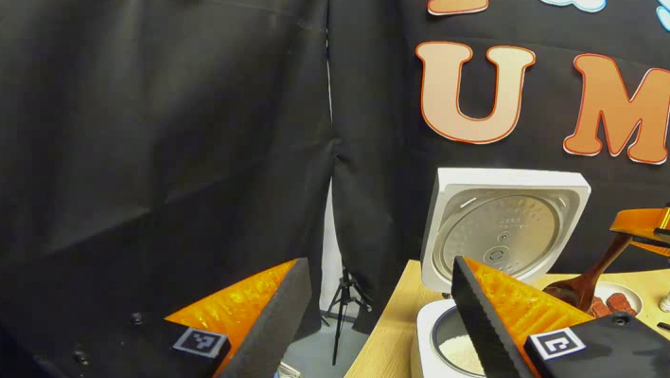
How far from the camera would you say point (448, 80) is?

About 0.74 m.

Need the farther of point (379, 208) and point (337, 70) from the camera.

Point (379, 208).

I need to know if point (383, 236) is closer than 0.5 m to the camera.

Nope.

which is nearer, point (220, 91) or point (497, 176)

Point (497, 176).

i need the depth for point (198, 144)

About 0.51 m.

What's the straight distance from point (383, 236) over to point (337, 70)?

About 0.67 m.

